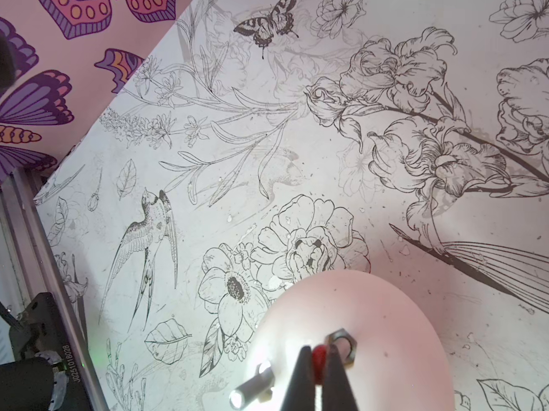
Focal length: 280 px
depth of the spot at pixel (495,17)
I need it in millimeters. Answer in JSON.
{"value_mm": 216}

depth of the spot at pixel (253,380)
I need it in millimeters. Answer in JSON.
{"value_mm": 126}

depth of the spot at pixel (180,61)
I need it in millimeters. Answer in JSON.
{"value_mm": 385}

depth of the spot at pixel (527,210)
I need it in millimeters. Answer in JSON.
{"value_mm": 181}

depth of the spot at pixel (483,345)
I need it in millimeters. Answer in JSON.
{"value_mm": 179}

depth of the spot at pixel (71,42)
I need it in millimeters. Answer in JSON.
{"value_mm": 425}

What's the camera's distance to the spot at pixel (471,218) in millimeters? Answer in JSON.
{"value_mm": 197}

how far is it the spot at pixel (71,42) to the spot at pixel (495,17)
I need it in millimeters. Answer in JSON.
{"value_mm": 508}

